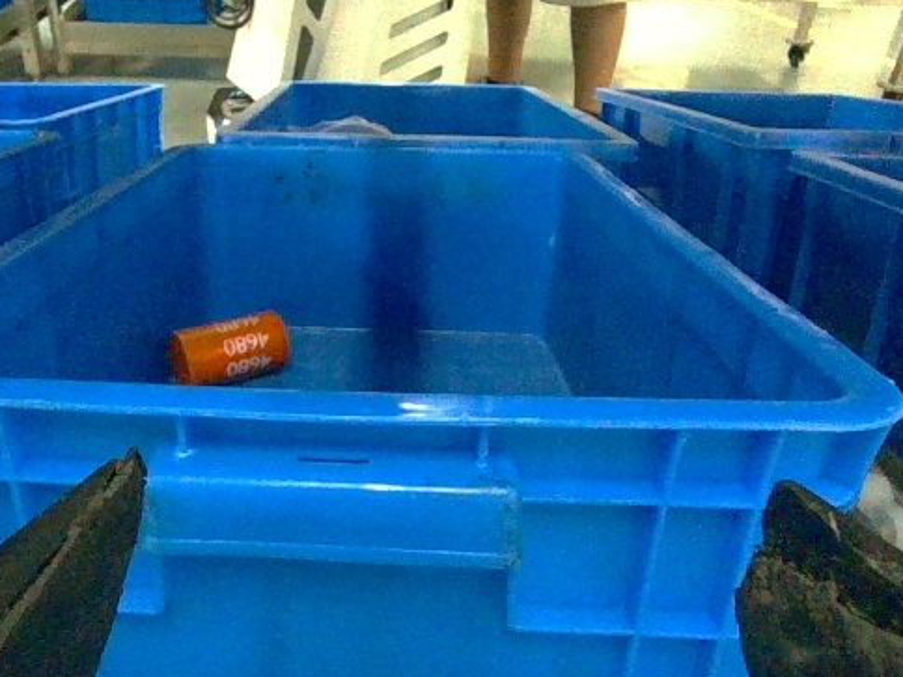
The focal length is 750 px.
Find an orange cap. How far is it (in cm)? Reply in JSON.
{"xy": [230, 347], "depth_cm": 53.7}
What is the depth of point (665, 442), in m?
0.205
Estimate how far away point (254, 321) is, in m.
0.558
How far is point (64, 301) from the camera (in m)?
0.379
